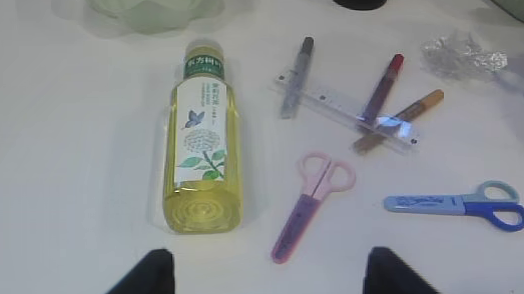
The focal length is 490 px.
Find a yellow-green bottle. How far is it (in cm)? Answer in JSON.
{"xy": [202, 178], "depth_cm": 36.8}
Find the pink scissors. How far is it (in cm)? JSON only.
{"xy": [318, 184], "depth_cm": 44.6}
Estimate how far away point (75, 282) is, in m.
0.377
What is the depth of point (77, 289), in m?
0.374
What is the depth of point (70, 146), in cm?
46.6
